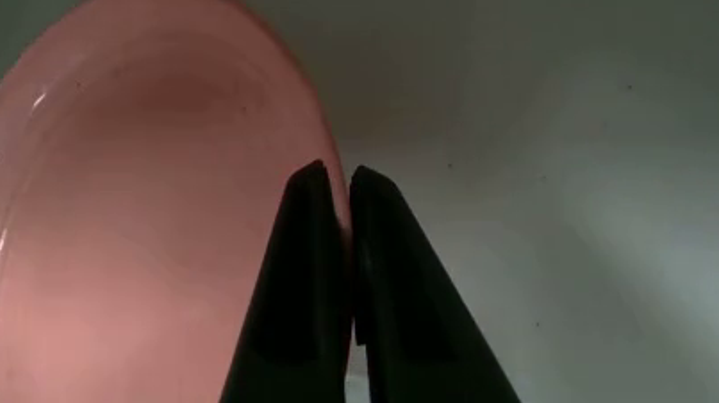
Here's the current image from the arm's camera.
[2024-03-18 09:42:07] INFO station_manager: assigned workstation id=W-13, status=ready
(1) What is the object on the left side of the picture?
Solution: It is a smooth pink dish that looks like a plate or shallow bowl.
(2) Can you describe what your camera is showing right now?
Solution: My two dark gripper fingers are at the rim of a pink dish, which rests on a plain greyish surface with a few small dark specks.
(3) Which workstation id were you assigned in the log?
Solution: The log says I was assigned workstation W-13.
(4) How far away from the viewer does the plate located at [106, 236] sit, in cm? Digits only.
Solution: 16.6
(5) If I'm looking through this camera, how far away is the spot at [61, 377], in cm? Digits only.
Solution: 16.1
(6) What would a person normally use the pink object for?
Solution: It is a dish, normally used for holding or serving food.
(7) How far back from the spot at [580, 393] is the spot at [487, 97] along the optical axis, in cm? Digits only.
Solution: 3.1
